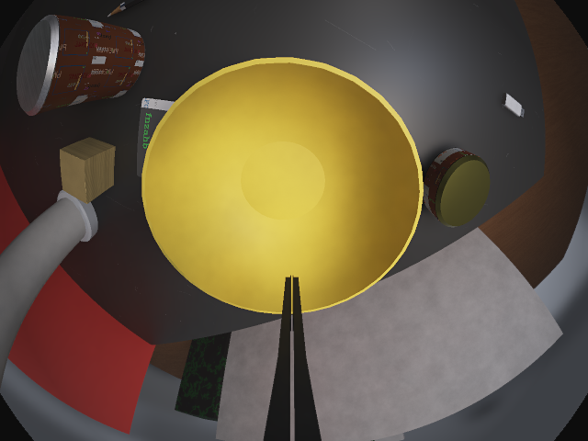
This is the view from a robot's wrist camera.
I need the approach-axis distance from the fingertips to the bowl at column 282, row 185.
Roughly 8.6 cm
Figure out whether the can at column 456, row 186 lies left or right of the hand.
Right
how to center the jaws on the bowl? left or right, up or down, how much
0.9 cm left; 3.7 cm up
